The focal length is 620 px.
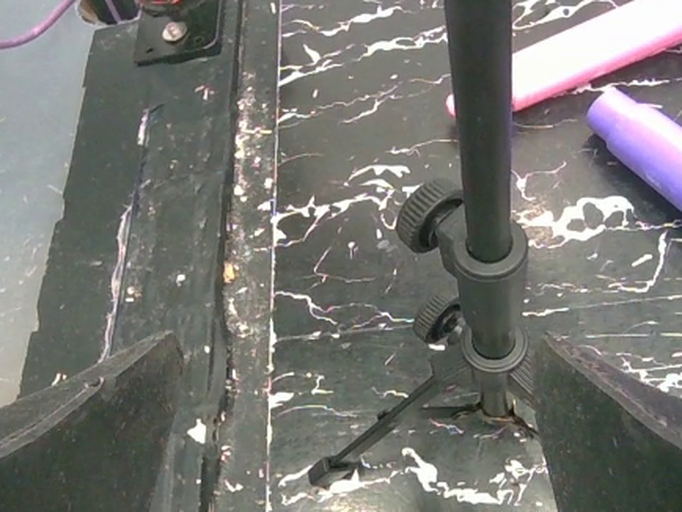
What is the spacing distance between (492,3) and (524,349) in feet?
0.43

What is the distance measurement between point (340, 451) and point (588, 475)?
205mm

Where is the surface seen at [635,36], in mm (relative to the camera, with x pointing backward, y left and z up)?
(-348, -169, 126)

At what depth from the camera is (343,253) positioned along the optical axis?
356 millimetres

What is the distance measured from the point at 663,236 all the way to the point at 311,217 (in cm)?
19.5

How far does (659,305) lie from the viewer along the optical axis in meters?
0.30

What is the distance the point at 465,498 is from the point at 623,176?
7.61 inches

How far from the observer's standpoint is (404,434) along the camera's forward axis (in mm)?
298

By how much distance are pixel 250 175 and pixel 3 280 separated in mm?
176

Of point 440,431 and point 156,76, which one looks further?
point 156,76

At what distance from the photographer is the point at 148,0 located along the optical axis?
50.5 cm

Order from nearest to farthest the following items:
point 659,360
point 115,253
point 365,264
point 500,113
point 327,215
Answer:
point 500,113 < point 659,360 < point 365,264 < point 327,215 < point 115,253

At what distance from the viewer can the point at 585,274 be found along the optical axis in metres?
0.32

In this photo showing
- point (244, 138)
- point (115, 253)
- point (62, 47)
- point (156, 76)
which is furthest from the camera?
point (62, 47)

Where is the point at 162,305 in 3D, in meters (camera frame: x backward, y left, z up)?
(-0.371, 0.106, -0.030)

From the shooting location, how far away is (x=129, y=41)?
49.7 centimetres

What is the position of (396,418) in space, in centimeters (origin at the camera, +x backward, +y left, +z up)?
(-24.6, -2.3, -6.5)

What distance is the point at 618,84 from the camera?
36.7cm

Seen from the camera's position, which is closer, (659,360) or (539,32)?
(659,360)

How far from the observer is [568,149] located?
0.35 meters

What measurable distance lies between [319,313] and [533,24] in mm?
241

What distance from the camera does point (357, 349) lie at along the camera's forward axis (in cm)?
32.5

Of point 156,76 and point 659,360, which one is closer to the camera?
point 659,360
